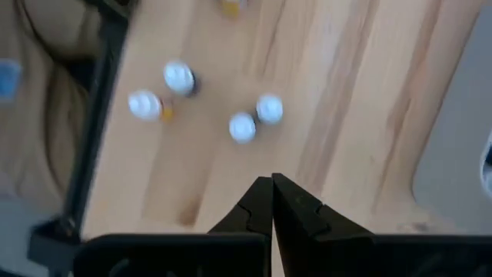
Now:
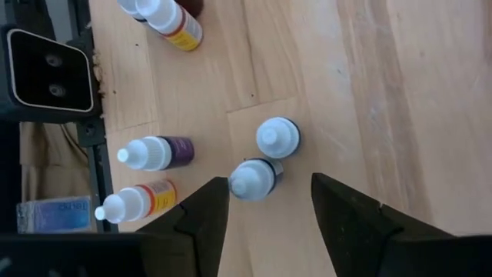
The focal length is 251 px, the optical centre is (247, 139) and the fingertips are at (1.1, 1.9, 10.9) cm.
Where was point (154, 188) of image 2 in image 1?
[164, 102]
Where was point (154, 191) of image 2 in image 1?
[164, 104]
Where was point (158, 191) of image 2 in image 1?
[166, 105]
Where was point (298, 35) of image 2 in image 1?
[306, 51]
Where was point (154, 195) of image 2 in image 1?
[164, 107]
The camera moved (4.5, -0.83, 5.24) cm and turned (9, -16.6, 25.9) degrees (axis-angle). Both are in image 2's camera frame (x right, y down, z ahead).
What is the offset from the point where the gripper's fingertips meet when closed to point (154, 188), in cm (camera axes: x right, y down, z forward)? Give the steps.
Match in image 1: (164, 102)
Lens distortion: small
With the camera's turn undone = (164, 102) rotated by (-9, 16.6, -25.9) degrees = (239, 164)
Disparity in x = 239 - 154 = 85 px
Pixels from centre = 239 - 247 = -8 px
Depth = (focal length * move right - pixels from centre * move ahead) / disparity = (251 * 4.5 - (-8) * 5.24) / 85 = (1129.5 - (-41.92)) / 85 = 1171.42 / 85 = 13.8 cm
Right of the camera = (x - centre x) * depth / focal length = (154 - 247) * 13.8 / 251 = -5.1 cm
Down from the camera = (y - centre y) * depth / focal length = (188 - 139) * 13.8 / 251 = 2.7 cm
Offset = (right, down, depth) - fingertips = (-5.1, 2.7, 13.8) - (1.1, 1.9, 10.9) = (-6.2, 0.8, 2.9) cm
Is that point where the fingertips would close? no
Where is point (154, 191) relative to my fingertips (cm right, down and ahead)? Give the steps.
Match in image 1: (164, 104)
Lens distortion: small
With the camera's turn undone = (164, 104) rotated by (-9, 16.6, -25.9) degrees = (240, 165)
Disparity in x = 240 - 154 = 86 px
Pixels from centre = 240 - 247 = -7 px
Depth = (focal length * move right - pixels from centre * move ahead) / disparity = (251 * 4.5 - (-7) * 5.24) / 86 = (1129.5 - (-36.68)) / 86 = 1166.18 / 86 = 13.6 cm
Right of the camera = (x - centre x) * depth / focal length = (154 - 247) * 13.6 / 251 = -5.0 cm
Down from the camera = (y - centre y) * depth / focal length = (191 - 139) * 13.6 / 251 = 2.8 cm
Offset = (right, down, depth) - fingertips = (-5.0, 2.8, 13.6) - (1.1, 1.9, 10.9) = (-6.1, 0.9, 2.7) cm
Is that point where the fingertips would close? no
